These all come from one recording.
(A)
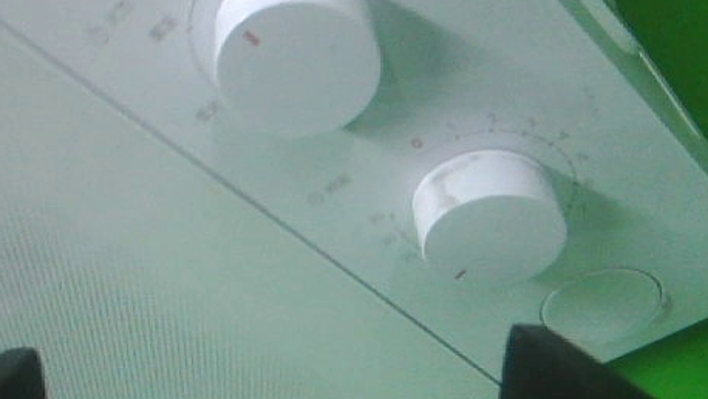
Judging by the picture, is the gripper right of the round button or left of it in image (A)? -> left
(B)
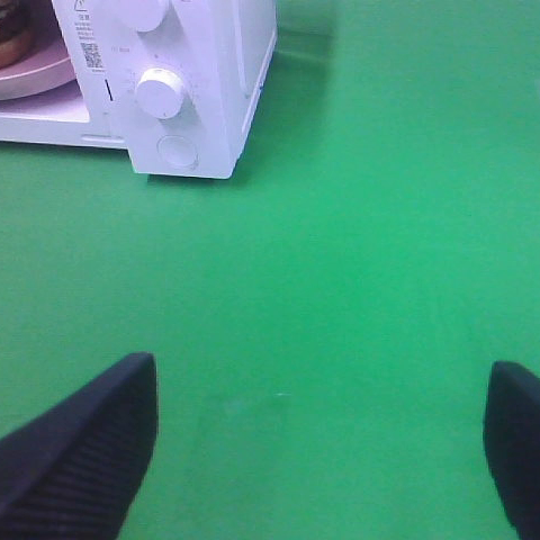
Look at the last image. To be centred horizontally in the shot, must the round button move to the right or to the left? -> right
